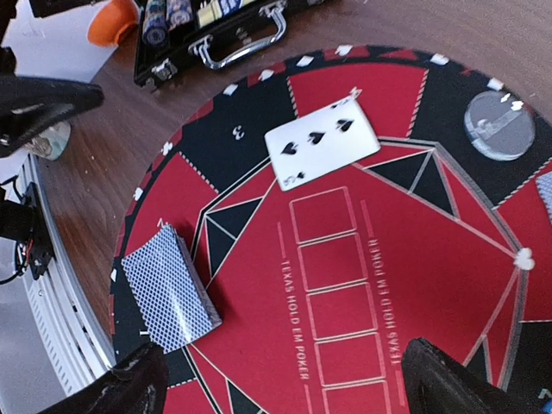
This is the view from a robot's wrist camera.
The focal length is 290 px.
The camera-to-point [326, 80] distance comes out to 256 mm.
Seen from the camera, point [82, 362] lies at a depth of 270 mm.
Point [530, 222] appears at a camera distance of 164 mm.
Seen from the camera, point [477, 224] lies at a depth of 179 mm.
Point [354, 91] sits 243 mm from the camera.
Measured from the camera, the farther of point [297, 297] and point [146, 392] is point [297, 297].
